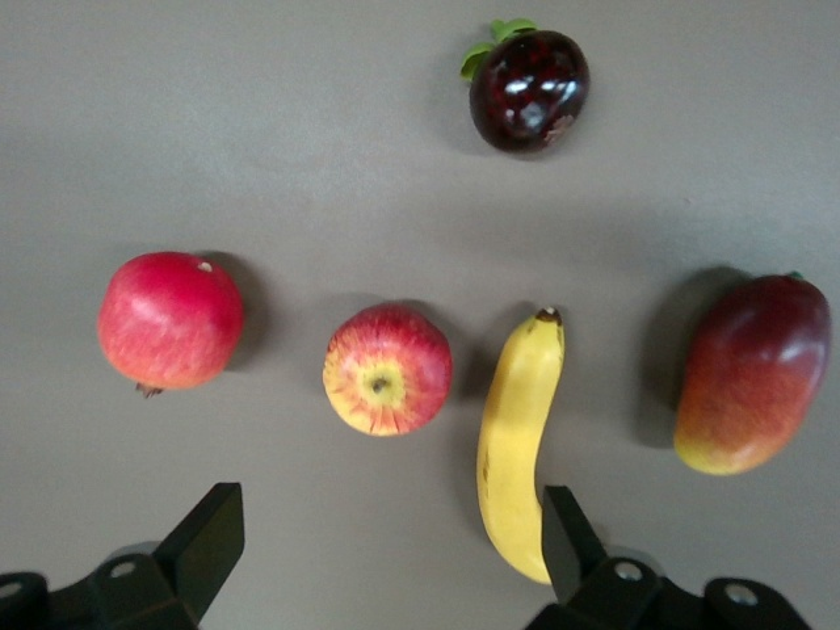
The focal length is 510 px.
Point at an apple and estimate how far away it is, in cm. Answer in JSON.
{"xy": [387, 369], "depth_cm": 27.0}
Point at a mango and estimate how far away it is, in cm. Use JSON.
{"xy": [752, 373], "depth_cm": 26.4}
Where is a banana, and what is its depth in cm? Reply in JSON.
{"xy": [519, 444], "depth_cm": 30.3}
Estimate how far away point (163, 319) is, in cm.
26.3
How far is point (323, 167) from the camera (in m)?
0.31
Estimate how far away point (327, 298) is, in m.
0.33
